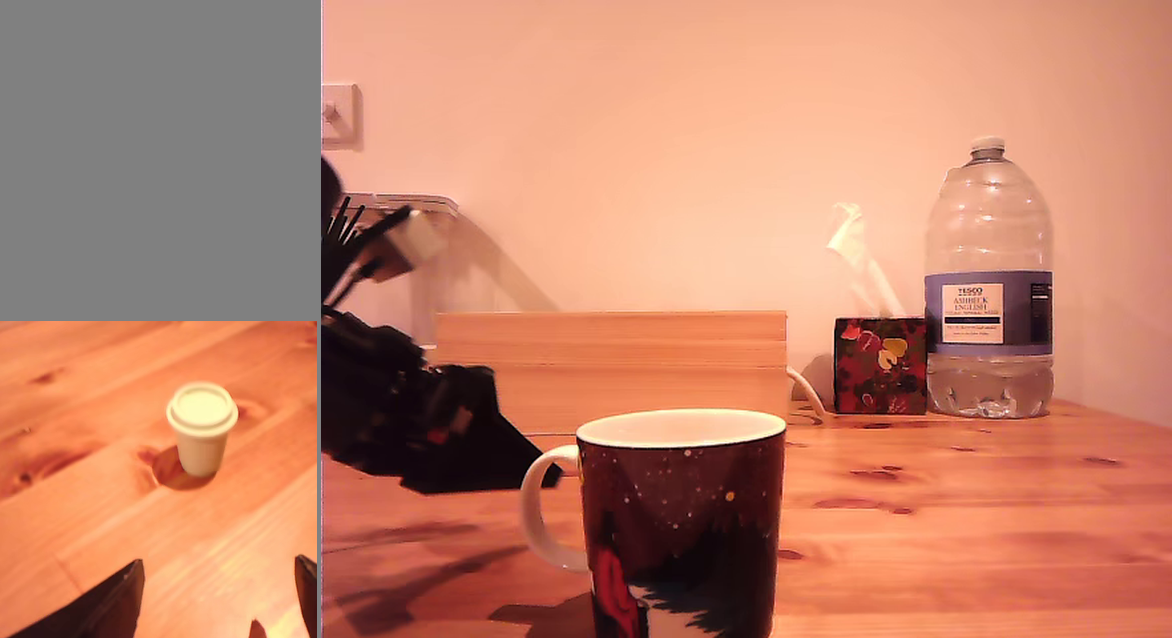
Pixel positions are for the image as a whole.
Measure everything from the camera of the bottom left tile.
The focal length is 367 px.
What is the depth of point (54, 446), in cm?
22.3
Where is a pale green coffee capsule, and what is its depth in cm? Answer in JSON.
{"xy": [201, 429], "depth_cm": 17.9}
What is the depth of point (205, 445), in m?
0.19
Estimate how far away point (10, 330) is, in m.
0.31
